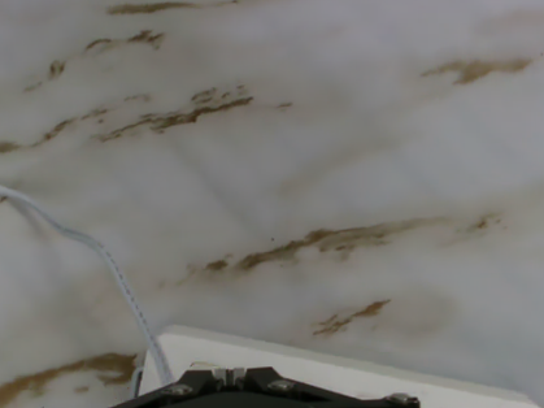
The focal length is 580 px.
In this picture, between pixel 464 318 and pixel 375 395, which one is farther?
pixel 464 318

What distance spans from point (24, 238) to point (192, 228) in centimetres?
9.6

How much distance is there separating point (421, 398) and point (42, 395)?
20.8 cm

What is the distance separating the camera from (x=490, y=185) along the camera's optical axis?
327 mm

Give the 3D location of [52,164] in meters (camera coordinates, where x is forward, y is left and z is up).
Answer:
(0.325, 0.124, 0.022)

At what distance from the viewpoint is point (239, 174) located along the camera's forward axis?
32.6 cm

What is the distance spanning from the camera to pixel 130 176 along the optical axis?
12.82 inches

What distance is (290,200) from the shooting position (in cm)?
32.6

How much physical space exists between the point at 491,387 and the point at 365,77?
18.0cm

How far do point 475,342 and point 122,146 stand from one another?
0.223 meters

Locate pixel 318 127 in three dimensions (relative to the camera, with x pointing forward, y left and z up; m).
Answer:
(0.326, -0.026, 0.042)

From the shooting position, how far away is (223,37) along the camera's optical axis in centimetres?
32.6

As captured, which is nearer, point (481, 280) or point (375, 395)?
point (375, 395)

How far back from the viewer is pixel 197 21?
1.070 feet

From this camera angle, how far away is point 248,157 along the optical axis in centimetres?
32.6

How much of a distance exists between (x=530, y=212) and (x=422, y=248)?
0.060 m

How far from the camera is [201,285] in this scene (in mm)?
326

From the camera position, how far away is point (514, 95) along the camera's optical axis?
0.327 meters

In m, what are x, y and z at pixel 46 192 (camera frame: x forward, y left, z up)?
(0.325, 0.128, 0.006)

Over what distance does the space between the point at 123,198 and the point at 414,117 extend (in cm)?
16.6

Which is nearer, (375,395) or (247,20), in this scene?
(375,395)
